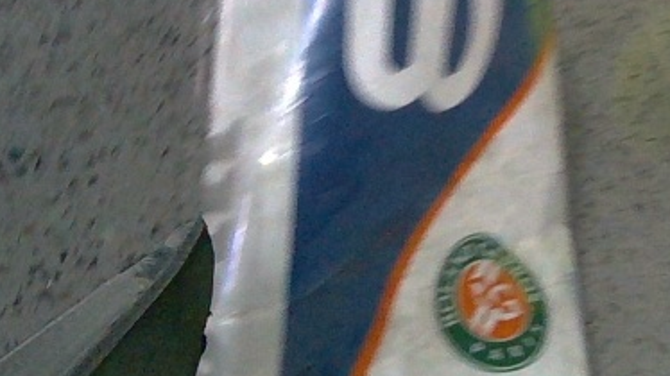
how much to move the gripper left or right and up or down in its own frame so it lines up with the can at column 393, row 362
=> 0.017 metres to the left; 0.042 metres down
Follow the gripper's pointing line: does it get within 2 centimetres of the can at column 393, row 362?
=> no
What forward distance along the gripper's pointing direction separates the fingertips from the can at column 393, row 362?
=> 0.014 metres
